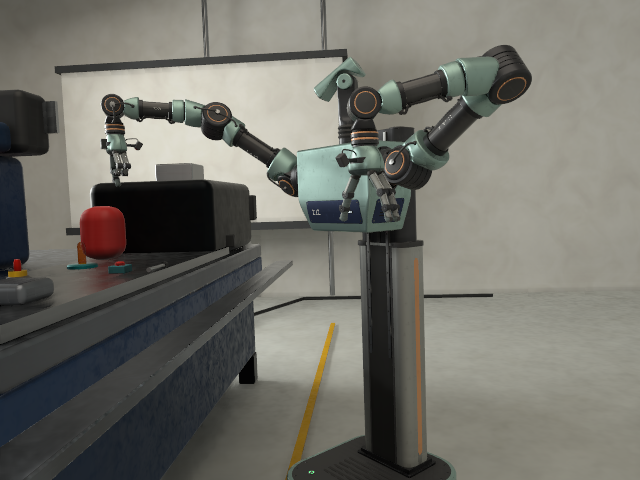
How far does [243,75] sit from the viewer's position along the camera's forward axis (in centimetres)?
542.9

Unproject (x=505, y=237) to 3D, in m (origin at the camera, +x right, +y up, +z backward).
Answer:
(2.069, 0.028, -5.857)

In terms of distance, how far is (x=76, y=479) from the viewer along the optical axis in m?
1.256

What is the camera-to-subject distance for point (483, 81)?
3.613ft

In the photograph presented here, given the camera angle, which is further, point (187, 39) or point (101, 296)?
point (187, 39)

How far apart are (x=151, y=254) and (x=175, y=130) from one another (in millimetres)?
3516

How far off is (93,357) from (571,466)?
6.194ft

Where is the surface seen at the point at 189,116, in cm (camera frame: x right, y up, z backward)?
(-41.6, 39.4, -167.4)

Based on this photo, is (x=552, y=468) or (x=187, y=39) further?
(x=187, y=39)

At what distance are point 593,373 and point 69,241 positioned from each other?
5.677m

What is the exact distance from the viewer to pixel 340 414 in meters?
2.709

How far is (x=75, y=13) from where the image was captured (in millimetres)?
6093

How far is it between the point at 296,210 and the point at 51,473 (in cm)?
482.8

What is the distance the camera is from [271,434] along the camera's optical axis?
2503 millimetres

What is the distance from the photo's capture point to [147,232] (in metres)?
2.406

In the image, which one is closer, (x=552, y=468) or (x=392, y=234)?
(x=392, y=234)

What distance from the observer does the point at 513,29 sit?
5.680 meters

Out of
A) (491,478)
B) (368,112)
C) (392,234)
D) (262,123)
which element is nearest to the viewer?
(368,112)

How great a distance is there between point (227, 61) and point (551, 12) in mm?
3496

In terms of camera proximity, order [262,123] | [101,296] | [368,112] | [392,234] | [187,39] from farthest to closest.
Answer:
[187,39] > [262,123] > [392,234] > [101,296] > [368,112]

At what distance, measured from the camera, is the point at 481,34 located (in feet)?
18.745

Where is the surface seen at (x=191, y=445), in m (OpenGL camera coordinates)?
(-0.591, -0.946, -2.416)

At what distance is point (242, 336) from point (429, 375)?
1198 mm
